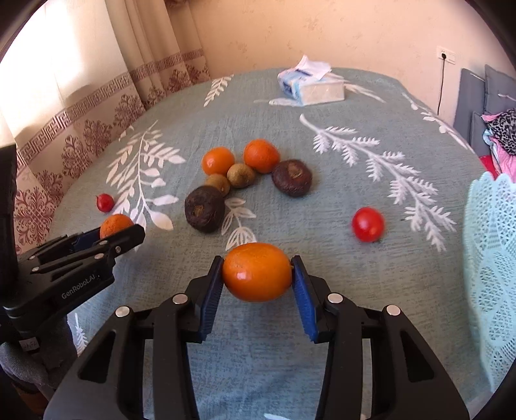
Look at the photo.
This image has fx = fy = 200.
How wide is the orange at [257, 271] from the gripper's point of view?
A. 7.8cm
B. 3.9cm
B.
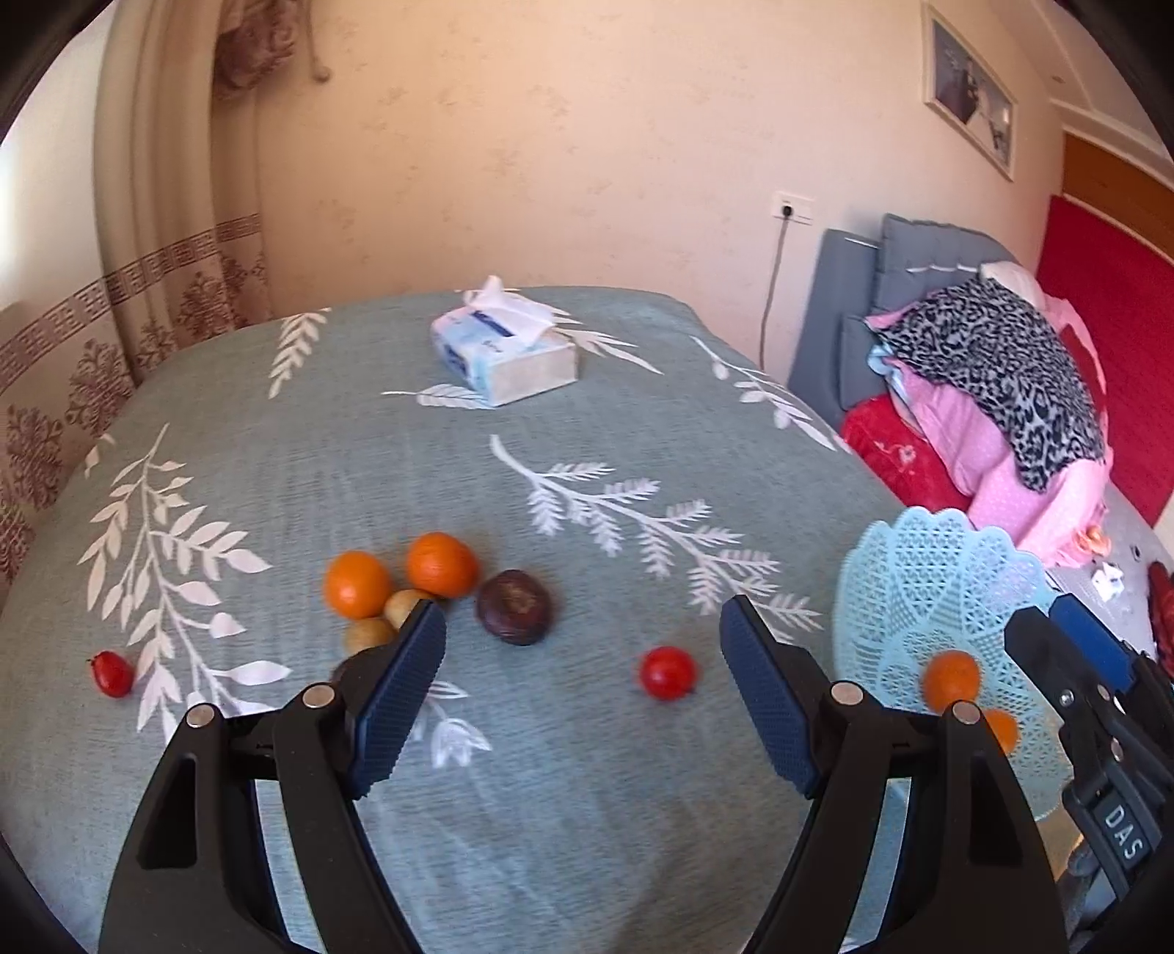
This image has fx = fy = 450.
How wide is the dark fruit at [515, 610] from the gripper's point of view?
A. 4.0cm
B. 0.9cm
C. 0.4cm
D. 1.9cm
A.
